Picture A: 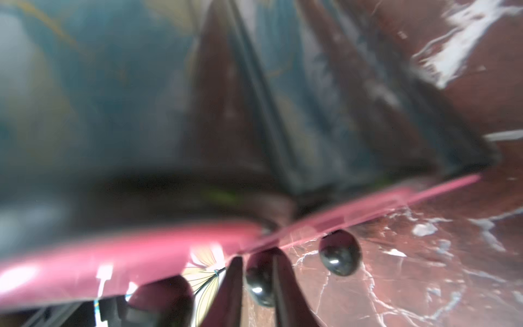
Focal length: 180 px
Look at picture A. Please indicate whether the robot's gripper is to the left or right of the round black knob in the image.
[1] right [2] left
[2]
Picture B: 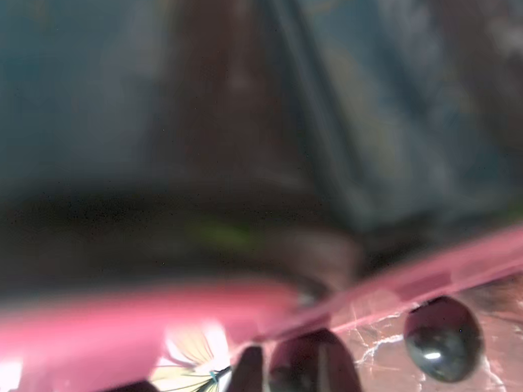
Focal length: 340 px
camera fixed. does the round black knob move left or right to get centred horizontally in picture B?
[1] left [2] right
[1]
